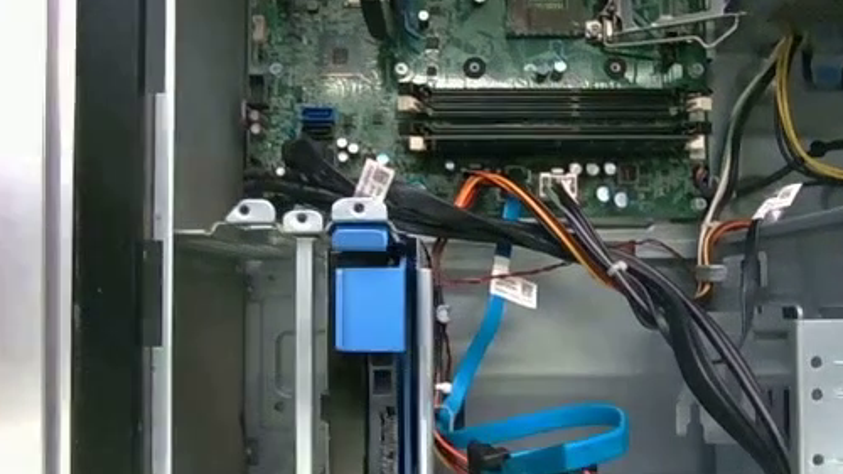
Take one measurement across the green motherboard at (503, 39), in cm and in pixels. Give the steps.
Physical size ≈ 23.4 cm
Edge pixels: (252, 37), (702, 41)
Size in the image = √((702 - 252)² + (41 - 37)²) = 450 px
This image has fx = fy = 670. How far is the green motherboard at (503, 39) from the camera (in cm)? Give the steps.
Depth = focal length · physical size / size in the image = 670 · 23.4 / 450 = 34.8 cm
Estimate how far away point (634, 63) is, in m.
0.356
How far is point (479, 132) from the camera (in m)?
0.341
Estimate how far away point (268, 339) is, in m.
0.363
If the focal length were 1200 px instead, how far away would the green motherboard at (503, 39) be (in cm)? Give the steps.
Depth = focal length · physical size / size in the image = 1200 · 23.4 / 450 = 62.4 cm
